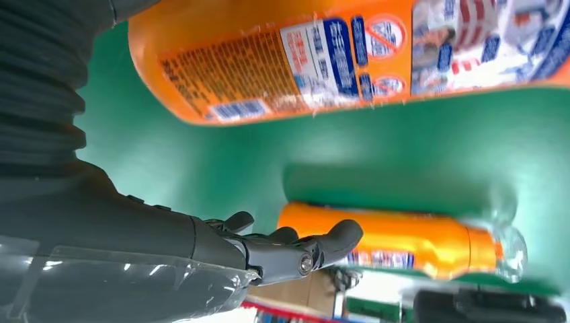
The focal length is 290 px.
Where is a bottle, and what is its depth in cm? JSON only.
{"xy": [424, 242], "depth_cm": 33.9}
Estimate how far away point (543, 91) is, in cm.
18.4
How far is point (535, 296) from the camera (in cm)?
57.6
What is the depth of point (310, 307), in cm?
72.5
